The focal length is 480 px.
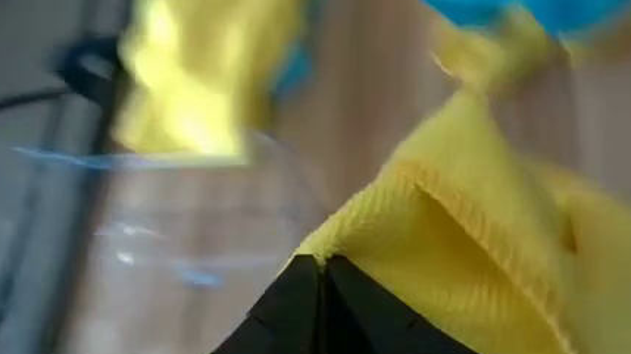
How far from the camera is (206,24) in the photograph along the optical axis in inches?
15.70

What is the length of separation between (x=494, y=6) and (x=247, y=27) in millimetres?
186

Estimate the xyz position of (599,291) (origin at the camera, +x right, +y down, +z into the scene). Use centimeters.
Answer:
(13.1, 5.4, 22.8)

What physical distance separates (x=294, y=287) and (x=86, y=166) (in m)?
0.445

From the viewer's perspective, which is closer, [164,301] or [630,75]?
[630,75]

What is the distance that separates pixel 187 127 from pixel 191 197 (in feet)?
0.204

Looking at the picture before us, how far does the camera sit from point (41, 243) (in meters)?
1.748

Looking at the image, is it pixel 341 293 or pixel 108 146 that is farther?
pixel 108 146

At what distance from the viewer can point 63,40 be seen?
2269mm

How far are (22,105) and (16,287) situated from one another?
93.5 cm

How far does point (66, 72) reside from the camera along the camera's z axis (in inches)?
20.37

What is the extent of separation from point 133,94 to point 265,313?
1.491ft

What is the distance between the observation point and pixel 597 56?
0.335m

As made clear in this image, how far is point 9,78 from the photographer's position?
231.9 centimetres

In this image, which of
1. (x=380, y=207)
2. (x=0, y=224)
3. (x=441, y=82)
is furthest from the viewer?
(x=0, y=224)

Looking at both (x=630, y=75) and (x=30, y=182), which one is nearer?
(x=630, y=75)

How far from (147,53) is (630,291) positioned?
412 mm

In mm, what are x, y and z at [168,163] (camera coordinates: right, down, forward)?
(-140, -12, 443)

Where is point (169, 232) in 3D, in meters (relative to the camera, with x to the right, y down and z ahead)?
(-0.128, 0.049, 0.409)

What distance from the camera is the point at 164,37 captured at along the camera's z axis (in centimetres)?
42.3

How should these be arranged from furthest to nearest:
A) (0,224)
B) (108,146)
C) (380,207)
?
(0,224), (108,146), (380,207)

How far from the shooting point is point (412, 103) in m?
0.374

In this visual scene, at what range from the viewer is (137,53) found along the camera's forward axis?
459mm
